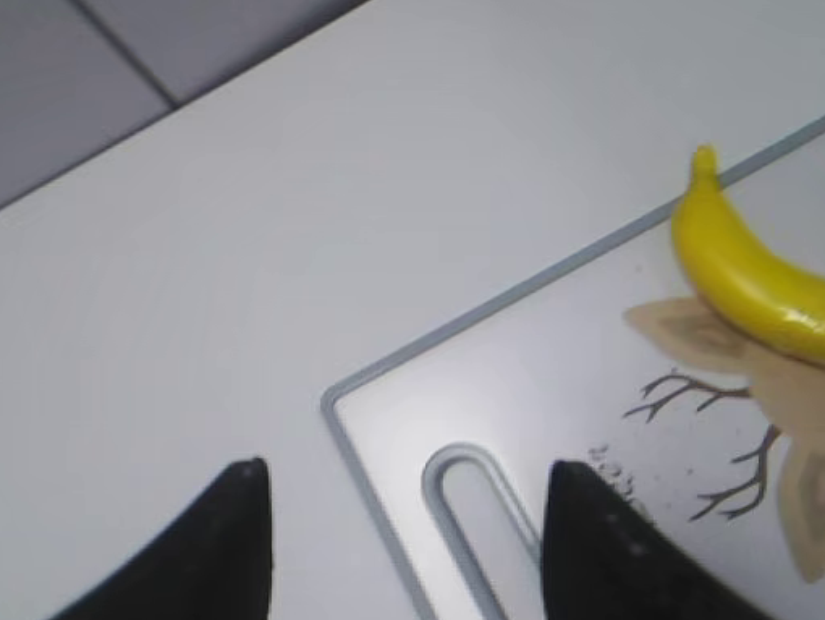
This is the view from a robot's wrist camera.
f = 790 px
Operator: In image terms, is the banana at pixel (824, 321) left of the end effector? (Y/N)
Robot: N
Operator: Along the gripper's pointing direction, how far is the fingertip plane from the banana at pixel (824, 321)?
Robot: about 0.213m
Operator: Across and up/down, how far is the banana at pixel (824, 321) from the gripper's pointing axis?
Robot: right: 0.178m / down: 0.050m
